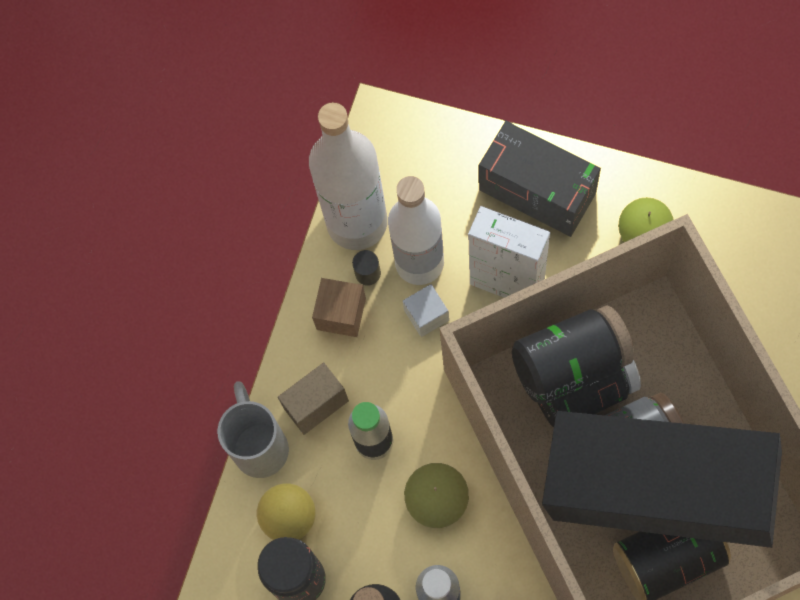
Depth reading at the bottle at pixel [347, 182]? Measure in feet.
Approx. 5.3 ft

What is the distance between the camera and the spot at [72, 589]? Measure in feet.
Approx. 7.6 ft

I need to know: is the jar at pixel [291, 570] over 2.9 ft from the camera?
Yes

Estimate depth: the spot at [693, 389]. Measure in feet.
Approx. 5.6 ft

